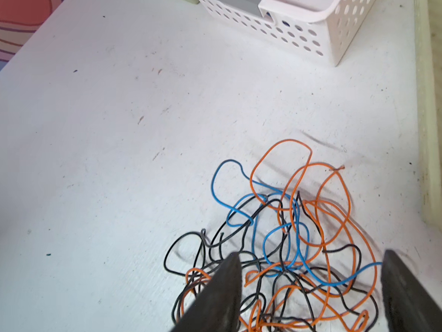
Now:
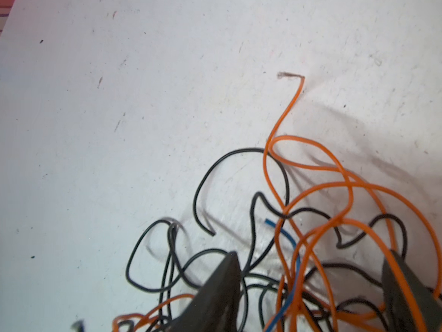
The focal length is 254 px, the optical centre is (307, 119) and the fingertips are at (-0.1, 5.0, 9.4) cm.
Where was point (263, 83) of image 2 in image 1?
[277, 148]
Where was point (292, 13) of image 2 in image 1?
[299, 110]
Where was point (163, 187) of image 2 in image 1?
[195, 205]
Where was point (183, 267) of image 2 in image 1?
[211, 261]
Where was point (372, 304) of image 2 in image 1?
[336, 285]
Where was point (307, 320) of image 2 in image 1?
[301, 292]
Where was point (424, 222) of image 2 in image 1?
[367, 244]
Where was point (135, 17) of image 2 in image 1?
[180, 79]
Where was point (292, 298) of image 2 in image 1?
[294, 279]
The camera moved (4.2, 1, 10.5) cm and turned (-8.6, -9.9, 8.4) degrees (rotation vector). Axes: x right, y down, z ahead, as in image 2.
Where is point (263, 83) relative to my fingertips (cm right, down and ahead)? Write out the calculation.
Same point in image 1: (277, 148)
Lens distortion: small
Corrected for the turn = (277, 148) rotated by (8.6, 9.9, -8.4) degrees = (323, 111)
Disparity in x = 323 − 263 = 60 px
Pixels from centre = 323 − 307 = 16 px
Depth = (focal length × move right − pixels from centre × move ahead) ÷ disparity = (254 × 4.2 − 16 × 10.5) ÷ 60 = (1066.8 − 168) ÷ 60 = 898.8 ÷ 60 = 15.0 cm
Right of the camera = (x − centre x) × depth ÷ focal length = (263 − 307) × 15.0 ÷ 254 = -2.6 cm
Down from the camera = (y − centre y) × depth ÷ focal length = (83 − 119) × 15.0 ÷ 254 = -2.1 cm
Offset = (right, down, depth) − fingertips = (-2.6, -2.1, 15.0) − (-0.1, 5.0, 9.4) = (-2.5, -7.1, 5.6) cm
Would the fingertips close on that exact spot? no
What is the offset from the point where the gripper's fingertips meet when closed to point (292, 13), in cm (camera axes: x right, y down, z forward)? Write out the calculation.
Same point in image 1: (299, 110)
Lens distortion: small, but non-square pixels can throw off triangulation
Estimated depth ≈ 15.2 cm
Right of the camera ≈ -0.9 cm
Down from the camera ≈ -5.9 cm
Offset = (right, down, depth) − fingertips = (-0.9, -5.9, 15.2) − (-0.1, 5.0, 9.4) = (-0.8, -10.9, 5.8) cm
Would the fingertips close on that exact spot? no
